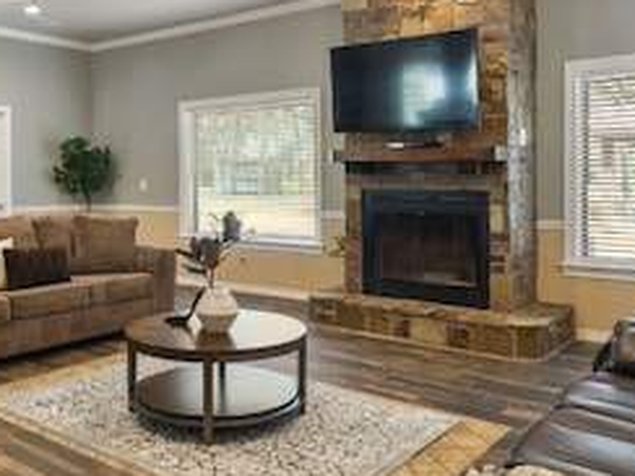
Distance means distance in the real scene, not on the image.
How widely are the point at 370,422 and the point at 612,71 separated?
3.16m

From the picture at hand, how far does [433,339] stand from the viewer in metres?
5.13

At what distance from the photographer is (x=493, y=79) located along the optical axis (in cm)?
499

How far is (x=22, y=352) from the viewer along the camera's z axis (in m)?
4.36

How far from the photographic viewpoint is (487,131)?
5.08 meters

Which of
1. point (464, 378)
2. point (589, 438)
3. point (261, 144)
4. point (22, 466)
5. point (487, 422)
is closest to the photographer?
point (589, 438)

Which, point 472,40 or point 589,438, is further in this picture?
point 472,40

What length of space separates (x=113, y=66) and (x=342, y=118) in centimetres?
373

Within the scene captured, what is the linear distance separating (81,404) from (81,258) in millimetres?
1919

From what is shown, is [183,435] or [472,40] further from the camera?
[472,40]

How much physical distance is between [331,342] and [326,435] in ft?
5.92

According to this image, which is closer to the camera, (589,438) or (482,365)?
(589,438)

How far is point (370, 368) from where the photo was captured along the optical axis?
456 centimetres

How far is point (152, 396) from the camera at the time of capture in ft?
11.3

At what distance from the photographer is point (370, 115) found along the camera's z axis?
5.39 m

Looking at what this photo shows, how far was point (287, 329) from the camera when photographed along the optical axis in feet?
11.6

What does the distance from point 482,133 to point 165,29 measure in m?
3.97

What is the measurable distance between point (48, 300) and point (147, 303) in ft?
2.94

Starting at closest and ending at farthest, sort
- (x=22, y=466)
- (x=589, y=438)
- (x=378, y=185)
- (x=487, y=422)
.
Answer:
(x=589, y=438) → (x=22, y=466) → (x=487, y=422) → (x=378, y=185)

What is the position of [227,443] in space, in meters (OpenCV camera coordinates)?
(-0.44, 0.92, 3.21)

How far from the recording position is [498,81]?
16.3ft

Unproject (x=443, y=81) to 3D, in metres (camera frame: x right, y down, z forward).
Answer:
(0.87, -1.15, 5.05)

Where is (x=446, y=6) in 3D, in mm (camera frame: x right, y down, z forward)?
(908, -1719, 5083)
